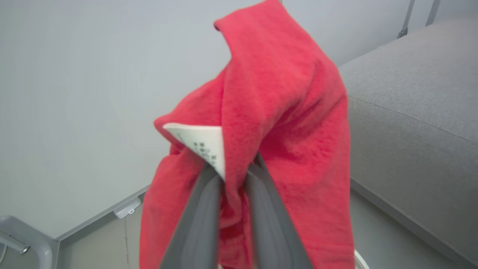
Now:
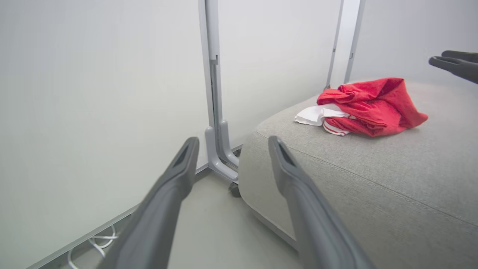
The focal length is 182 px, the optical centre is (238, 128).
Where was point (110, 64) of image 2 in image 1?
[194, 32]
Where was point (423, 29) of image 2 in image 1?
out of view
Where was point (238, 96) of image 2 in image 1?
hidden
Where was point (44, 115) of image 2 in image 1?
[155, 78]
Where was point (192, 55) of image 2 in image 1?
hidden
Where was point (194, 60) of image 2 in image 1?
hidden
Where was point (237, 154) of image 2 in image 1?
hidden
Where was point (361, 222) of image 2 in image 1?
[419, 162]
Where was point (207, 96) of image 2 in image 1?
hidden
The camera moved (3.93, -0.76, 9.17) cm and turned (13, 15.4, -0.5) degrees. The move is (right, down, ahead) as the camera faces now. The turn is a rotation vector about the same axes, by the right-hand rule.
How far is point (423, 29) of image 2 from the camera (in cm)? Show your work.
Same point in image 1: out of view, so can't triangulate
Estimated depth ~ 86.7 cm
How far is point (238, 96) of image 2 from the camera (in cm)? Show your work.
Same point in image 1: hidden, so can't triangulate
Estimated depth ~ 78.5 cm
